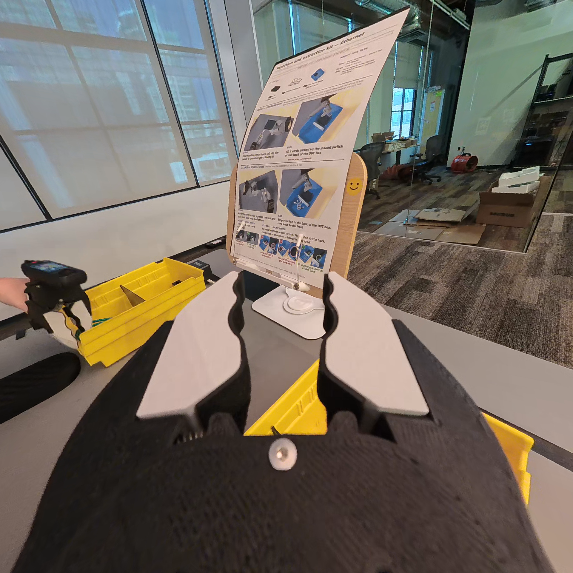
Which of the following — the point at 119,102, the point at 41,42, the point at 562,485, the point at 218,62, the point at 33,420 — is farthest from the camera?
the point at 218,62

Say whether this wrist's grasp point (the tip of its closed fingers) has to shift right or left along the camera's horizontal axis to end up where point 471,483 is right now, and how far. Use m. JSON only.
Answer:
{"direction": "right", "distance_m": 0.039}

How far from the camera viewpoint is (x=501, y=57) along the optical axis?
4.524 meters

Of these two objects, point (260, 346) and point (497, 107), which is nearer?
point (260, 346)

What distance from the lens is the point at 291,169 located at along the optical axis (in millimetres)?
430

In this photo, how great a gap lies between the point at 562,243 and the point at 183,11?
4.380 metres

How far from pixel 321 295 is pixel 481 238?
9.400 ft

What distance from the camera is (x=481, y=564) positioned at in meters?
0.037

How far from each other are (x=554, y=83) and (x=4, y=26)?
24.574 ft

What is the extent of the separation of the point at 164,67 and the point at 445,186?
15.964 ft

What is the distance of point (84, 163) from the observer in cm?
233.0

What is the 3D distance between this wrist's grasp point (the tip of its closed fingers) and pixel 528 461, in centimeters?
38.7

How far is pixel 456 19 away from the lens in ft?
12.885

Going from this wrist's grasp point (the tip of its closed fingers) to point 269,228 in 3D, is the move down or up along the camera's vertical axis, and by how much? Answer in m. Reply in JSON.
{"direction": "up", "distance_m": 0.111}

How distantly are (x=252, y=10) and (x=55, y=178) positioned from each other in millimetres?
2664

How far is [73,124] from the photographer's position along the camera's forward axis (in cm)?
221.1

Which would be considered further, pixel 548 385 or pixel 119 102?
pixel 119 102

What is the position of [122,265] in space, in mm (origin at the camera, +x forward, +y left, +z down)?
(2714, 1854, -234)

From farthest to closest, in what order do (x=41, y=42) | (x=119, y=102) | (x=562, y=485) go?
(x=119, y=102)
(x=41, y=42)
(x=562, y=485)

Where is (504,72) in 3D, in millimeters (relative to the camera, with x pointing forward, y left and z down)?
(4595, -4161, -4081)

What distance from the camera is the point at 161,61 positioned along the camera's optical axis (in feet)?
8.328

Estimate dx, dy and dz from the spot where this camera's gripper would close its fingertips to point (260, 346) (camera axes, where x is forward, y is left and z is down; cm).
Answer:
(36.5, 5.5, 13.4)

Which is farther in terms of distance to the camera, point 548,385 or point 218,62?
point 218,62

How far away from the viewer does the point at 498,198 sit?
255.7cm

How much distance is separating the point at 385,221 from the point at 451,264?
4.652 ft

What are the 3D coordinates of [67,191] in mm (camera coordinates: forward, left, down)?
(2298, 2090, -906)

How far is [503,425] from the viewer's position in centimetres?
22.9
